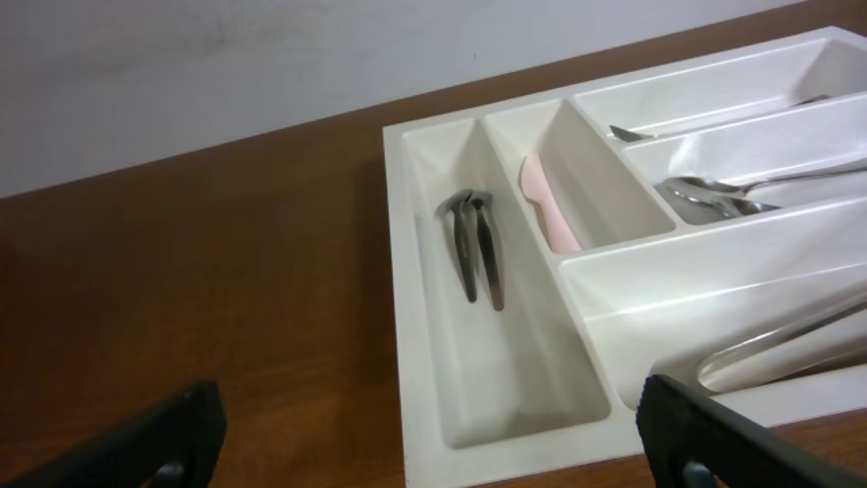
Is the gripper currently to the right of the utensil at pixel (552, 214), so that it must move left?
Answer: No
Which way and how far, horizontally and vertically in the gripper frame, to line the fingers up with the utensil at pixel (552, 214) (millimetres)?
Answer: right: 93; down: 60
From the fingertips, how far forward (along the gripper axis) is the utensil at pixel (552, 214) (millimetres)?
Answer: 254
